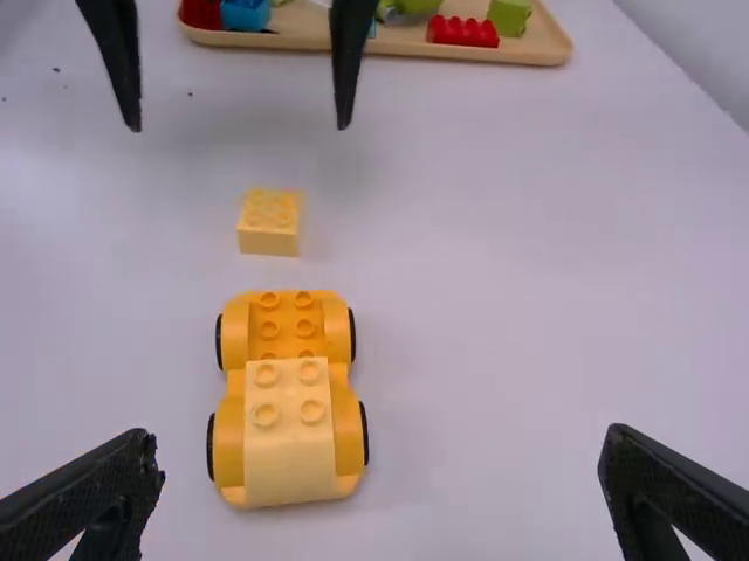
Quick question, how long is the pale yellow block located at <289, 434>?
2.1 in
